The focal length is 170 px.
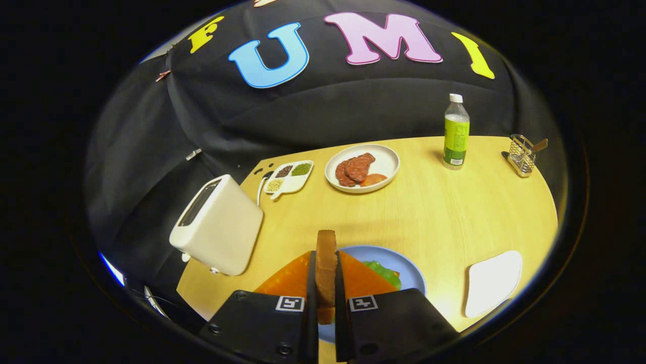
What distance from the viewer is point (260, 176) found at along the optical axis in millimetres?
625

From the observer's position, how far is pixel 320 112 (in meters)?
0.553

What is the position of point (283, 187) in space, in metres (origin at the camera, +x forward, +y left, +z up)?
(0.474, 0.130, 0.005)

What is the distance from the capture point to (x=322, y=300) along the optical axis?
80mm

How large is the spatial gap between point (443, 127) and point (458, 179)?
32.0cm

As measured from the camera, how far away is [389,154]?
1.468 feet

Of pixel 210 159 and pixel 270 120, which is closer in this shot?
pixel 270 120

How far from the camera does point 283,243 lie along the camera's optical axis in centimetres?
33.1

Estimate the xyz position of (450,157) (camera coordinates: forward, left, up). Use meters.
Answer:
(0.319, -0.304, 0.089)

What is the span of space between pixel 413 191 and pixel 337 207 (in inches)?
6.94

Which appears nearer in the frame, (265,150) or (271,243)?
(271,243)

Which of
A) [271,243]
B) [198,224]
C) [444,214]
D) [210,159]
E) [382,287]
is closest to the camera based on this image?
[382,287]

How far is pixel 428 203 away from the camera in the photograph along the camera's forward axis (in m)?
0.298

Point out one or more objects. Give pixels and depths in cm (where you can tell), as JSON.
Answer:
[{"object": "blue plate", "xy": [411, 275], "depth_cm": 18.8}, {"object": "seasoning dish", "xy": [287, 177], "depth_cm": 50.8}, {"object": "white toaster", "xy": [217, 225], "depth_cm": 25.0}, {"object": "orange base slice", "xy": [287, 278], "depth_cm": 9.3}, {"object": "leafy greens", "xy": [383, 273]}, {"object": "green bottle", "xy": [456, 132], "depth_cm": 26.1}]

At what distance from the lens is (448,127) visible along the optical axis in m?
0.273

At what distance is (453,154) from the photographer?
0.307 metres

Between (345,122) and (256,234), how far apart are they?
51.3 cm

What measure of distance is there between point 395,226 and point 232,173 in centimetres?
89.8
